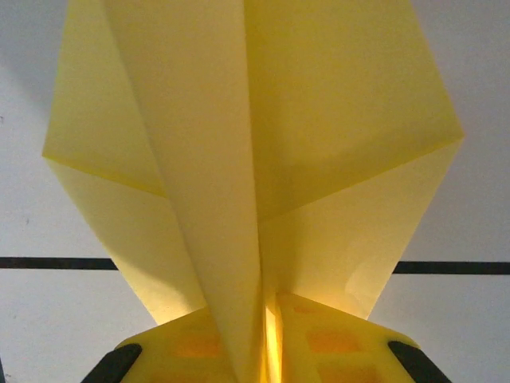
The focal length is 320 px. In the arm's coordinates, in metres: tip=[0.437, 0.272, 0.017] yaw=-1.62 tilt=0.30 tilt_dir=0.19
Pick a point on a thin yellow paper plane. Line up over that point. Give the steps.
Thin yellow paper plane: at (255, 159)
Spot straight below the gripper: (261, 311)
Offset right in the picture ~ 0.000 m
Offset up in the picture ~ 0.044 m
Picture right, in the arm's axes = (cos(yaw), sin(yaw)) = (cos(-1.62), sin(-1.62)) = (-0.049, -0.999)
Picture up, in the arm's axes = (-sin(yaw), cos(yaw)) = (0.999, -0.049)
Move = offset right * picture right + offset up * picture up = 0.000 * (-0.049, -0.999) + 0.044 * (0.999, -0.049) = (0.044, -0.002) m
Goal = tip + move = (0.437, 0.272) + (0.044, -0.002) = (0.481, 0.270) m
Length of the move = sqrt(0.044**2 + (-0.002)**2) = 0.044 m
Lined up before moving (within 0.02 m)? 0.044 >= 0.02, so no
